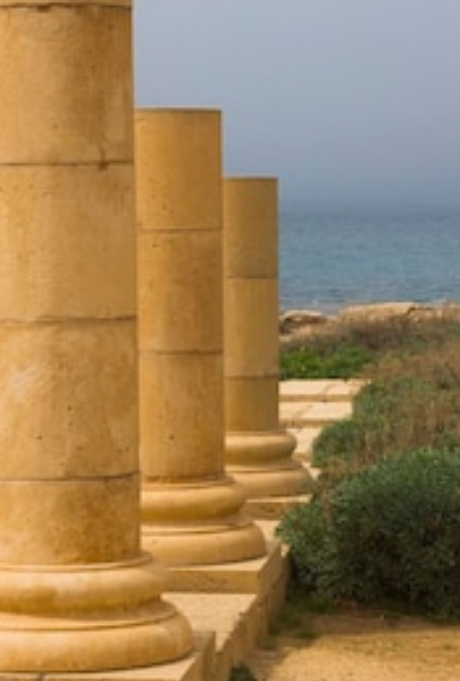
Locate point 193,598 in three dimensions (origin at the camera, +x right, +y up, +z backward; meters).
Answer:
(-0.22, -1.55, -14.36)

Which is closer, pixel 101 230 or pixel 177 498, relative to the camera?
pixel 101 230

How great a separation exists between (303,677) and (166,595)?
1.05 m

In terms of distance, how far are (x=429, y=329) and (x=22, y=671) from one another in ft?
91.1

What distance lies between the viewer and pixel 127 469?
11590 mm

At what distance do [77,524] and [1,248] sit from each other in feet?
4.51

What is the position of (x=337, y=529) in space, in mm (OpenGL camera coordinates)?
(729, -1283, -16212)

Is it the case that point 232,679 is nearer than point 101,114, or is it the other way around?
point 101,114

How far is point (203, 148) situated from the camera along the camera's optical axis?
15.5 metres

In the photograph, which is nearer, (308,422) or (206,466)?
(206,466)

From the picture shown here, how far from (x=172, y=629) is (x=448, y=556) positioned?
178 inches

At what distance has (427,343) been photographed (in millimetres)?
35404

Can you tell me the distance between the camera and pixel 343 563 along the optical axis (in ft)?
52.8

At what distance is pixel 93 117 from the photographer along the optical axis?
36.9 feet

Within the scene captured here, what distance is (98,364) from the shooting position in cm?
1138

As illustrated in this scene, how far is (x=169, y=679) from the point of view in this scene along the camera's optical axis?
439 inches

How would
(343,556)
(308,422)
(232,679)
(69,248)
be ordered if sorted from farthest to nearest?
(308,422)
(343,556)
(232,679)
(69,248)

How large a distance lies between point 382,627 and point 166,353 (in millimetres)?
2309

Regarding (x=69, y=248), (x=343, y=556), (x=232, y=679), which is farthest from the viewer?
(x=343, y=556)

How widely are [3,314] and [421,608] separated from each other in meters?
5.70

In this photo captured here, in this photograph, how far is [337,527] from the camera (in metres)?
16.2

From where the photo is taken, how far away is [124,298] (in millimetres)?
11491

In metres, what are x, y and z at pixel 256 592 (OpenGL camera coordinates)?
(0.16, -1.56, -14.75)
